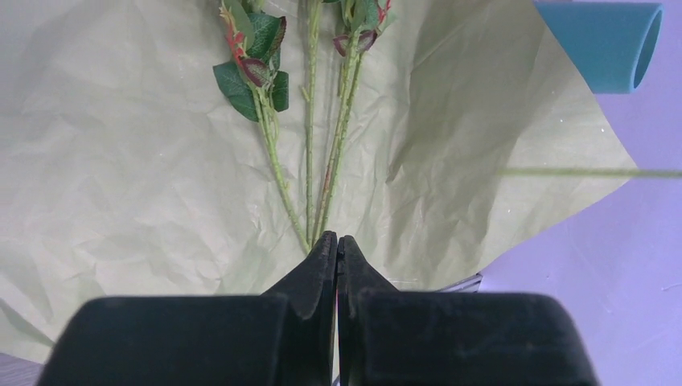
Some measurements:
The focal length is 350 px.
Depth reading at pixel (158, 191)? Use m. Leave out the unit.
0.259
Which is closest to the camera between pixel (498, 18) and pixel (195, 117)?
pixel (195, 117)
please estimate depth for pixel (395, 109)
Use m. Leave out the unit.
0.419
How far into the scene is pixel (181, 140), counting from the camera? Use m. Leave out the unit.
0.261
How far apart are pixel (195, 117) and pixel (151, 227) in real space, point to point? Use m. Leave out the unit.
0.090
